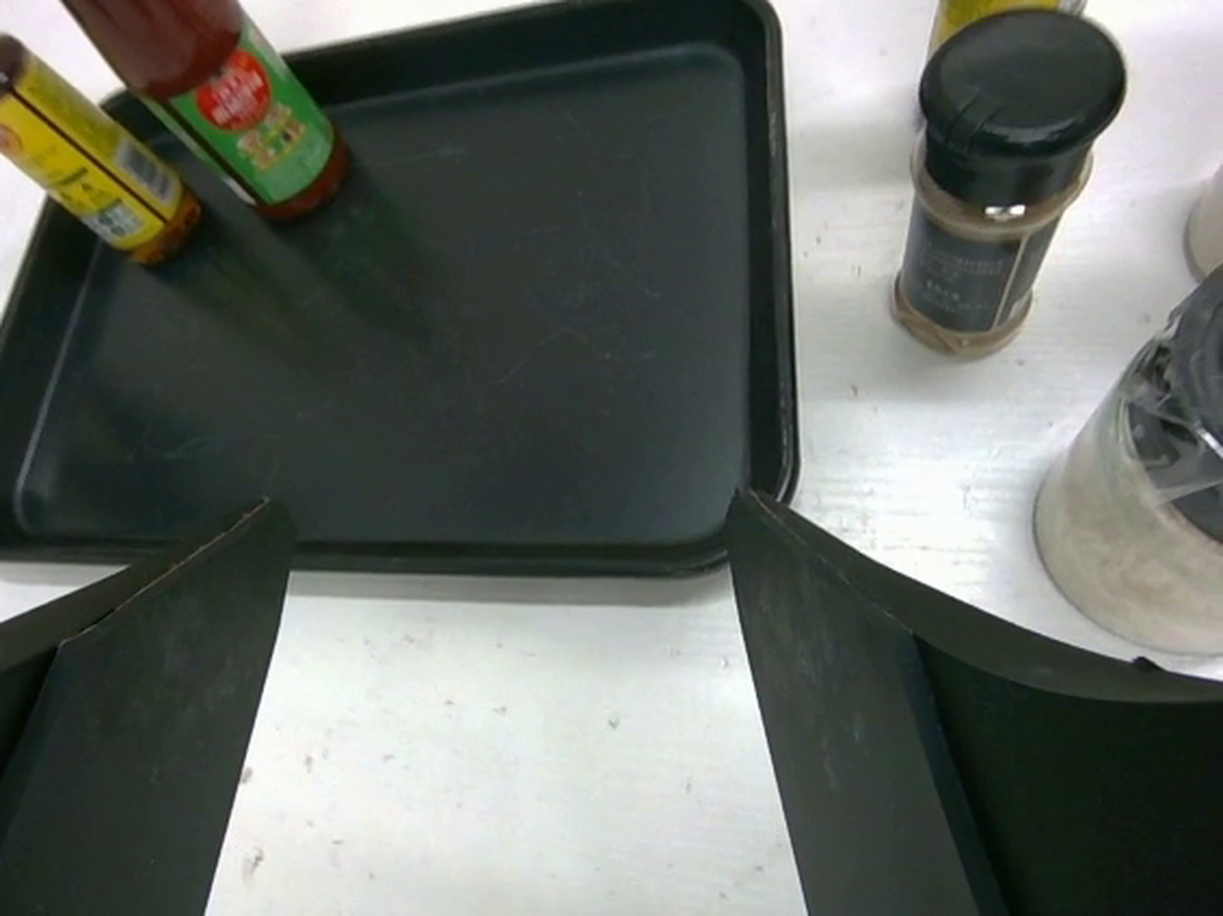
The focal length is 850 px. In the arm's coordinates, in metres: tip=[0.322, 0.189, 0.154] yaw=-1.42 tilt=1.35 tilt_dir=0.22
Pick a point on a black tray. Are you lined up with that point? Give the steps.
Black tray: at (511, 364)
Going straight down, the gripper lands at: (657, 652)
Error right in the image ≈ -0.046 m
Error up in the image ≈ 0.107 m
Image right, in the arm's axes = (cos(yaw), sin(yaw)) = (cos(-1.42), sin(-1.42)) = (0.150, -0.989)
Image up, in the arm's axes = (-sin(yaw), cos(yaw)) = (0.989, 0.150)
Move = error right × image right + error up × image up = -0.046 × (0.150, -0.989) + 0.107 × (0.989, 0.150) = (0.099, 0.062) m
Target = tip + move = (0.322, 0.189) + (0.099, 0.062) = (0.421, 0.251) m
Length of the move = √(0.099² + 0.062²) = 0.117 m
Lined up (within 0.02 m)? 0.117 ≥ 0.02, so no
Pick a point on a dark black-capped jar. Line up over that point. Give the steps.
Dark black-capped jar: at (1023, 85)
Going straight down, the gripper lands at: (657, 652)
Error right in the image ≈ 0.109 m
Error up in the image ≈ 0.095 m
Image right, in the arm's axes = (cos(yaw), sin(yaw)) = (cos(-1.42), sin(-1.42)) = (0.150, -0.989)
Image up, in the arm's axes = (-sin(yaw), cos(yaw)) = (0.989, 0.150)
Move = error right × image right + error up × image up = 0.109 × (0.150, -0.989) + 0.095 × (0.989, 0.150) = (0.110, -0.094) m
Target = tip + move = (0.322, 0.189) + (0.110, -0.094) = (0.432, 0.095) m
Length of the move = √(0.110² + (-0.094)²) = 0.145 m
Lined up before moving (within 0.02 m)? 0.145 ≥ 0.02, so no
